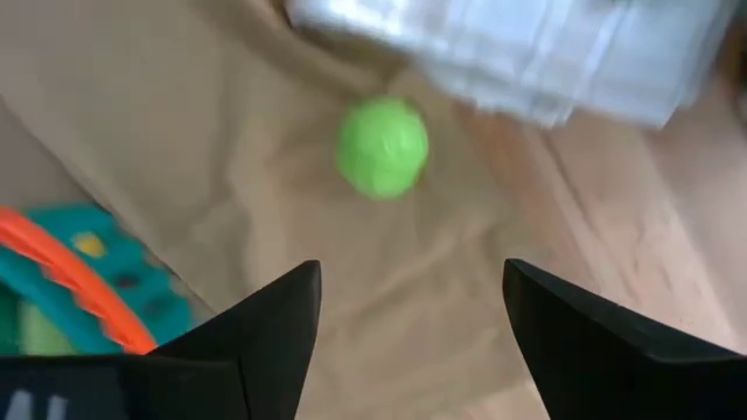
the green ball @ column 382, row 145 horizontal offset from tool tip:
Left by 0.9 cm
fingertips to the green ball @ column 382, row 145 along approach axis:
9.2 cm
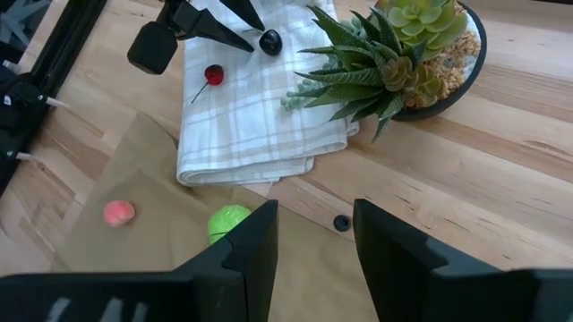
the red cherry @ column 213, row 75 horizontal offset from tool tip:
Left by 10.1 cm
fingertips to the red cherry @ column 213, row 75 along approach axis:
25.6 cm
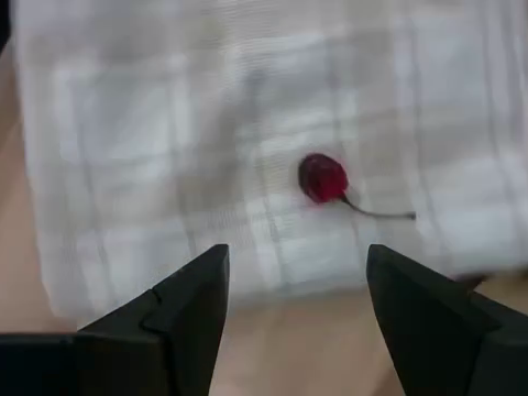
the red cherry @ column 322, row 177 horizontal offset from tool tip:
Right by 1.1 cm
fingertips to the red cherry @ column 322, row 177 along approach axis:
5.3 cm
